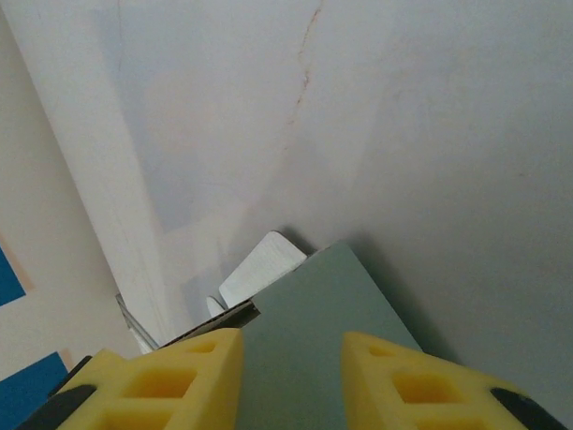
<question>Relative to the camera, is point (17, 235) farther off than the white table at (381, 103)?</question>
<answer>Yes.</answer>
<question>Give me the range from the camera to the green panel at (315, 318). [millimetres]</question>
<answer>114 mm.</answer>
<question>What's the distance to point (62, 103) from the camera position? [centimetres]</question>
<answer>43.9 cm.</answer>
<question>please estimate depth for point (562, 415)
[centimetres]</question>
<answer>10.5 cm.</answer>
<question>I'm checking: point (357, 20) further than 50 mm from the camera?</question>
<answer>Yes.</answer>
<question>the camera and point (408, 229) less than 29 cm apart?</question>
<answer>Yes.</answer>
